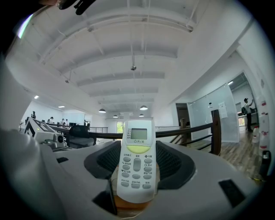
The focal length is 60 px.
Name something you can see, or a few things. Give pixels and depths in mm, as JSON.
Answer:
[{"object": "remote", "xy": [136, 159], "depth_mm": 76}]

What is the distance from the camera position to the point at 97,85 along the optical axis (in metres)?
3.454

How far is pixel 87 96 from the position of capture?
4.060 m

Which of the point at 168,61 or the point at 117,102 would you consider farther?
the point at 117,102

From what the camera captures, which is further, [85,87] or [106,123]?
[106,123]

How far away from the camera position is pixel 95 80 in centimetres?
310.5

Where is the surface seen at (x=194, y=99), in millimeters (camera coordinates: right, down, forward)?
(3284, -574, 3105)

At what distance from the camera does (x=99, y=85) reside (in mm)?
3453

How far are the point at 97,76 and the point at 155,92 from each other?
3698 millimetres

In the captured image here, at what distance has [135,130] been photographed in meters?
0.100

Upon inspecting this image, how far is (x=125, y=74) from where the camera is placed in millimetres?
3098

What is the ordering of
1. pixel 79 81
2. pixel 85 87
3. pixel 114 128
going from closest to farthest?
pixel 79 81 < pixel 85 87 < pixel 114 128

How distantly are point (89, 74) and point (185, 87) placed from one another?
4344 millimetres

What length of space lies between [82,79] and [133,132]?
14.916 feet

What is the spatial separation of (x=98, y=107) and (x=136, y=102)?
344.3 cm

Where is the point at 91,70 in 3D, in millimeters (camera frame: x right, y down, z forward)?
(-2257, -1909, 2461)

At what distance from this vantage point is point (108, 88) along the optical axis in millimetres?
3860

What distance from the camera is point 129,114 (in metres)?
6.332
